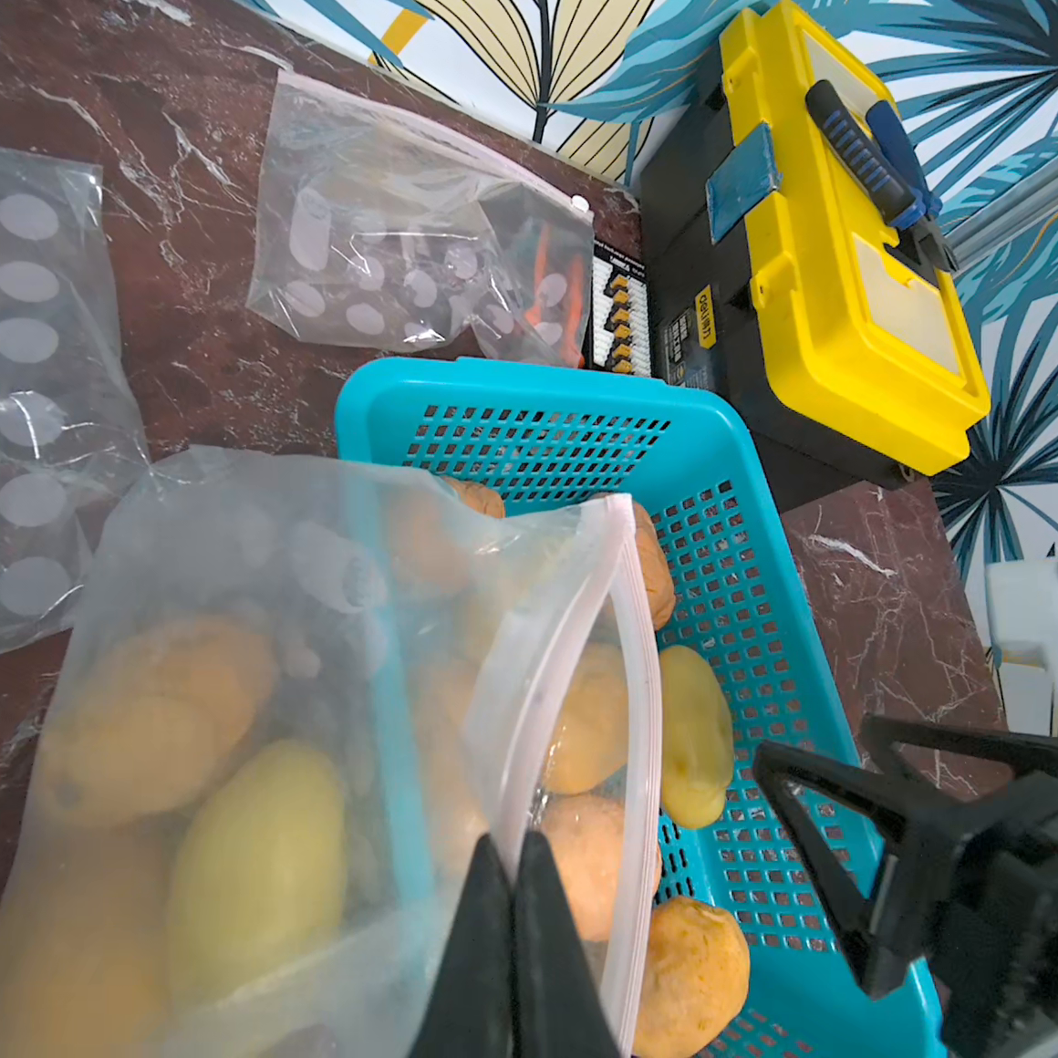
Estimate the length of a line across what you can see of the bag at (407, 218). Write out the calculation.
Physical span ≈ 25.7 cm
Edge pixels: (258, 203), (592, 237)
Span in pixels = √((592 − 258)² + (237 − 203)²) = 336 px
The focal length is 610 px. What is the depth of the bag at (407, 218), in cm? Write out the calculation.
Distance = focal length × physical span ÷ span in pixels = 610 × 25.7 ÷ 336 = 46.7 cm
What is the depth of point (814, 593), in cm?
54.3
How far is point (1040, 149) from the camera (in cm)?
65.5
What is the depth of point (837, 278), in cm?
36.5
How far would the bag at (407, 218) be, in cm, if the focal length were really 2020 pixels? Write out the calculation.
Distance = focal length × physical span ÷ span in pixels = 2020 × 25.7 ÷ 336 = 154.5 cm
